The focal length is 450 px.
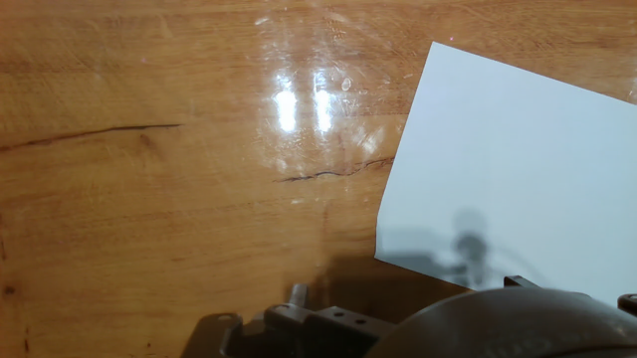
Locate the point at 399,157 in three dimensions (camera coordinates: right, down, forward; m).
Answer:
(0.071, -0.022, 0.425)

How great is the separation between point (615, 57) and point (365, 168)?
0.838 ft

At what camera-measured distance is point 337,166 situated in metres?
0.426

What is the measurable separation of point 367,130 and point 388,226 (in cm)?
9.3

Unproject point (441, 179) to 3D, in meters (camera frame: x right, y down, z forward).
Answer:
(0.110, -0.001, 0.425)

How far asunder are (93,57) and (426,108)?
0.316 metres

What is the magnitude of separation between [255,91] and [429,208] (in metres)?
0.198

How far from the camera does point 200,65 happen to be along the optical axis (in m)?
0.424

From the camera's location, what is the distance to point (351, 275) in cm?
42.8

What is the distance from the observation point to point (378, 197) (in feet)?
1.398

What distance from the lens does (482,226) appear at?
42.6 centimetres

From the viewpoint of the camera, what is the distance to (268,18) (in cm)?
42.3

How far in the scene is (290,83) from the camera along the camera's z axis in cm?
42.4

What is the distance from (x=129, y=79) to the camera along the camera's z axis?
424 mm

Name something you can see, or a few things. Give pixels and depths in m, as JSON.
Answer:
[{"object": "paper", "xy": [508, 170], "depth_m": 0.425}]
